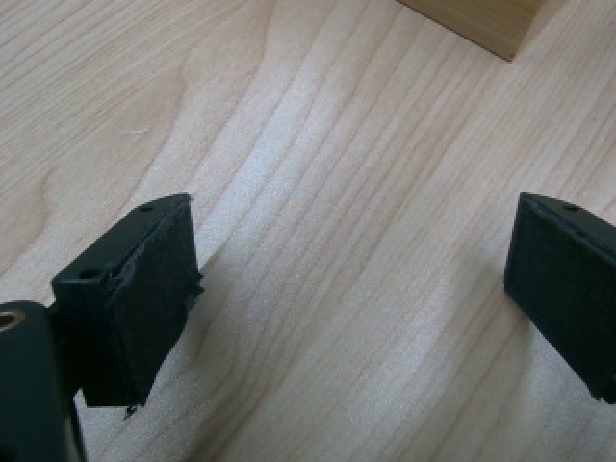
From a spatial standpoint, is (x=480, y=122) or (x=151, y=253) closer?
(x=151, y=253)

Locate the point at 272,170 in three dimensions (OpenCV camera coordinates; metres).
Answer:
(-0.010, -0.017, 0.115)

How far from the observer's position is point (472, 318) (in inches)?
3.80

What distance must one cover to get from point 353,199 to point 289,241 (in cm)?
2.0

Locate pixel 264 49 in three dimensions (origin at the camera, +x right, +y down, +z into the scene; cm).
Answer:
(-1.4, -5.8, 13.4)

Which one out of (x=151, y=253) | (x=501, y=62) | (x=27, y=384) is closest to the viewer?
(x=27, y=384)

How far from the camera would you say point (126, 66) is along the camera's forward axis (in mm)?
133

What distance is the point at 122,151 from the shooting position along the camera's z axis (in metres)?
0.119

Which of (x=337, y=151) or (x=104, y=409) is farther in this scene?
(x=337, y=151)

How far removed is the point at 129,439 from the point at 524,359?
3.45 inches

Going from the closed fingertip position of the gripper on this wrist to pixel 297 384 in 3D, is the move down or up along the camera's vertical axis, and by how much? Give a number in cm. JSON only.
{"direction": "down", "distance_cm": 3.8}

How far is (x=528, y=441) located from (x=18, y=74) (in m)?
0.172

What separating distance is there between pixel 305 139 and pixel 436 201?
4.0cm

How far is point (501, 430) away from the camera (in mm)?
86

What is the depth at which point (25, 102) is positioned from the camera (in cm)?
12.8

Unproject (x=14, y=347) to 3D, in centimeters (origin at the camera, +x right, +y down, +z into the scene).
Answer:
(-3.8, 1.5, 5.6)

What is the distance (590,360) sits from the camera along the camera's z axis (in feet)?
0.210

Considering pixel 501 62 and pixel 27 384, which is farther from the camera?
pixel 501 62

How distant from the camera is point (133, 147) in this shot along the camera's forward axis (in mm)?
120

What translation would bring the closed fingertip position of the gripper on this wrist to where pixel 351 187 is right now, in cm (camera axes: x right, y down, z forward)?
(0.3, -0.7, 0.5)

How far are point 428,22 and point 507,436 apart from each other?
12.4 cm

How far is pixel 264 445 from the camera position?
0.285ft

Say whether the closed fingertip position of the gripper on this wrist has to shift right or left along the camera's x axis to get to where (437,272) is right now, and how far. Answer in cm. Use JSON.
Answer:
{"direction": "right", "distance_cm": 2.3}

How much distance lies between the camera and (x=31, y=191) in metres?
0.115

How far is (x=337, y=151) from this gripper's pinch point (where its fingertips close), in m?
0.020

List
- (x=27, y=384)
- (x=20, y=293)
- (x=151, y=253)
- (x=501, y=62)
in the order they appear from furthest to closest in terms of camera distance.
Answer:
(x=501, y=62)
(x=20, y=293)
(x=151, y=253)
(x=27, y=384)

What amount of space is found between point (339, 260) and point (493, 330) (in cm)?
3.9
